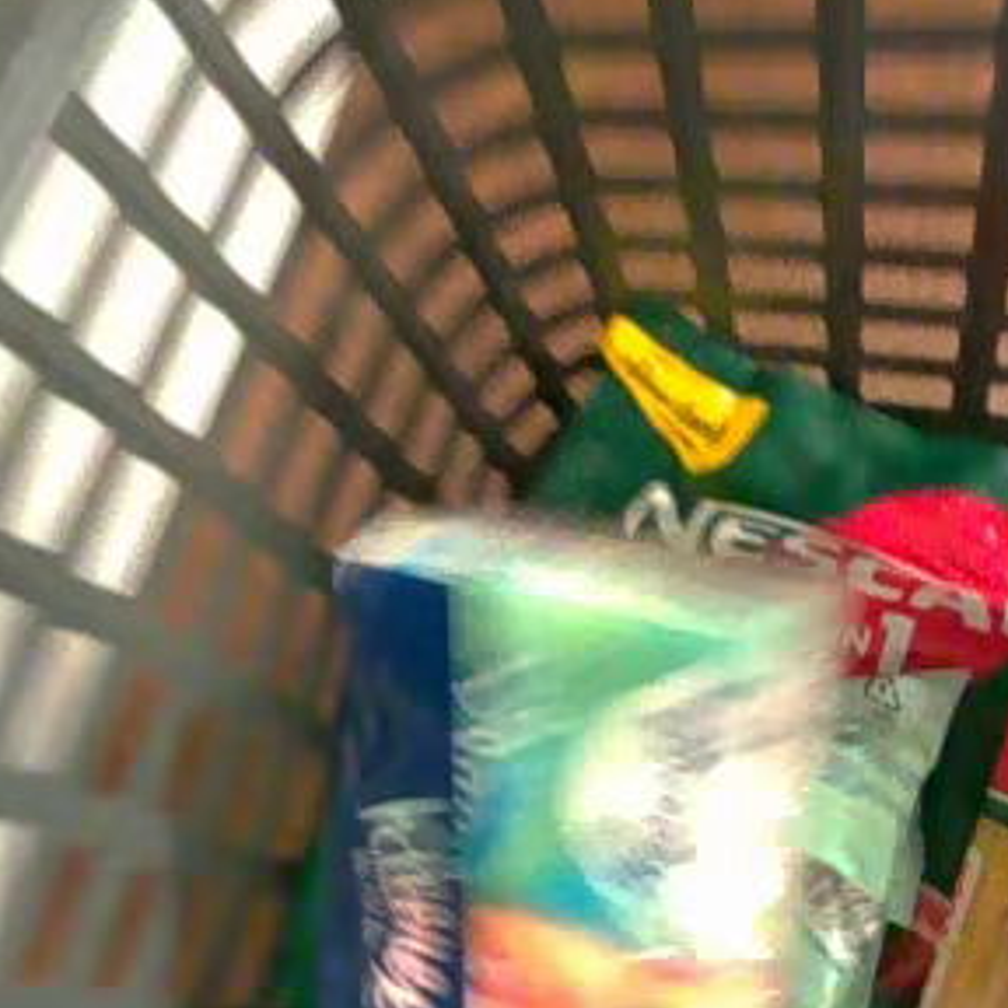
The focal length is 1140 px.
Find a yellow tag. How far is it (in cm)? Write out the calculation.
Pixel: (708, 421)
Opposite edges: (610, 364), (744, 446)
Size in pixels = √((744 − 610)² + (446 − 364)²) = 157 px
True size ≈ 4.4 cm
Depth = focal length × true size ÷ size in pixels = 1140 × 4.4 ÷ 157 = 31.9 cm
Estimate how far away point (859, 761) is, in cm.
23.6
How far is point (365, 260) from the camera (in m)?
0.281
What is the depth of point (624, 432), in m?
0.319
